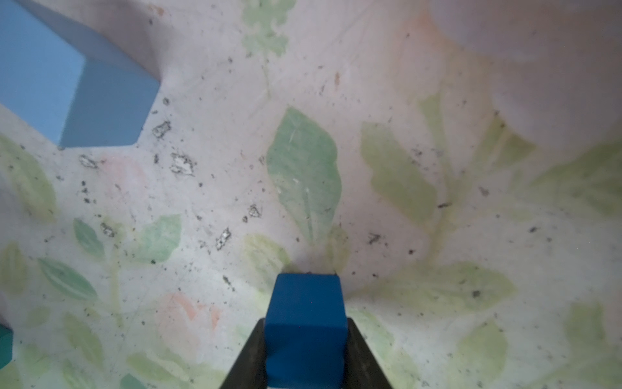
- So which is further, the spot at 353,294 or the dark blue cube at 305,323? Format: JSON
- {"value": "spot at 353,294"}
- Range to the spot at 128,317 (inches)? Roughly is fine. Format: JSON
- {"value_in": 5}
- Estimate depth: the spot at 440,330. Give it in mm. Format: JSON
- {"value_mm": 106}
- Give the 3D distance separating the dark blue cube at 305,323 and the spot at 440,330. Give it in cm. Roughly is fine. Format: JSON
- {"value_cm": 7}
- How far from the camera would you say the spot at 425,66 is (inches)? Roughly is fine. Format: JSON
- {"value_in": 3}
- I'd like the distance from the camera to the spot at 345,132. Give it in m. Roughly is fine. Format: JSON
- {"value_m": 0.09}
